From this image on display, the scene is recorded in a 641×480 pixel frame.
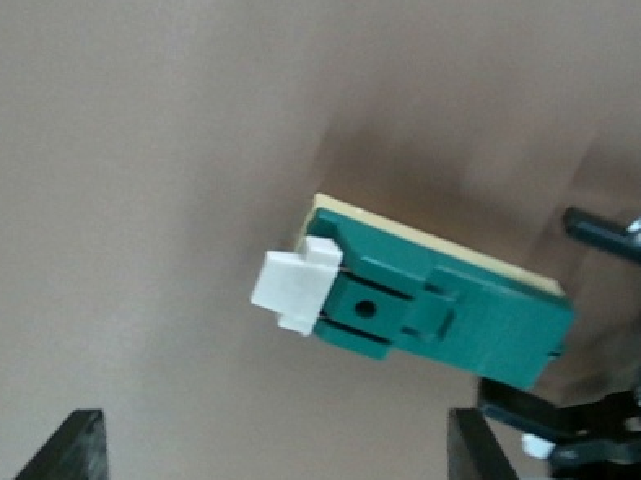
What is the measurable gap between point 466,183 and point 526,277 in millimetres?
51

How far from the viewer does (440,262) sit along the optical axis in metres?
0.260

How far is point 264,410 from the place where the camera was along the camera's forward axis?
325 mm

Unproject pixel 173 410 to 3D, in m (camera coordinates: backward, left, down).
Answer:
(-0.326, 0.075, 0.087)

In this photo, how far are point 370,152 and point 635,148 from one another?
0.370ft

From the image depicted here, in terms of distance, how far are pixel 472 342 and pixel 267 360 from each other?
0.100 metres

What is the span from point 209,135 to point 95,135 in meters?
0.049

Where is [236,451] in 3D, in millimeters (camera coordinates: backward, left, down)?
(-337, 44, 111)

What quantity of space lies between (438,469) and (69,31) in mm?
278

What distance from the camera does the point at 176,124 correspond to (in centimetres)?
26.3

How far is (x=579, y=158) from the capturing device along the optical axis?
0.267 m

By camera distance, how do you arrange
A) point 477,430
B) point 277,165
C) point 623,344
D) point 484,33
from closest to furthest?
point 477,430 < point 484,33 < point 277,165 < point 623,344

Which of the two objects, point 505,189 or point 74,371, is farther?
point 74,371

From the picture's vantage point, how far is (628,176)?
0.887 feet

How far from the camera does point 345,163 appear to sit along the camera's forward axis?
0.269 metres

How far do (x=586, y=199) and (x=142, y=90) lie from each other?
19.6 cm

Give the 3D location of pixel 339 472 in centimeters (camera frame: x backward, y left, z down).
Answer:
(-34.2, -1.0, 12.3)

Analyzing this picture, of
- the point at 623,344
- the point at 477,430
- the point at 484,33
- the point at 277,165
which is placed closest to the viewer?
the point at 477,430

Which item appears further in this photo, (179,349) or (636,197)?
(179,349)

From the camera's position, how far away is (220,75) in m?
0.255

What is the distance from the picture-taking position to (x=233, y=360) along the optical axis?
1.025ft

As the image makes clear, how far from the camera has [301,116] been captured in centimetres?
26.1

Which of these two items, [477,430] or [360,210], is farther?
[360,210]
